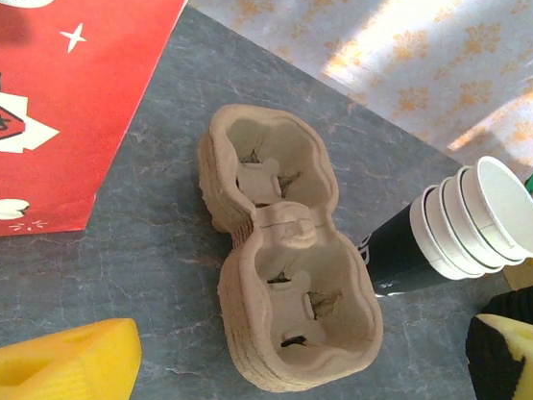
Rotating the image by a half turn, which half holds the red paper bag seen at [82, 31], left or right? Answer: right
Where, left or right, would the red paper bag seen at [82, 31] be in a top-bottom flipped copy of the picture? Answer: left
